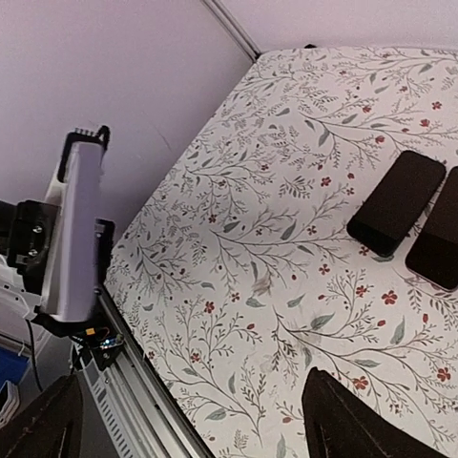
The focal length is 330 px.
1. If the phone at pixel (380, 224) were pushed to the left in the image, would it end up nearer the photo's centre?
yes
2. Relative to the phone, does the gripper go away from or toward it when sliding slightly right in the camera's view?
toward
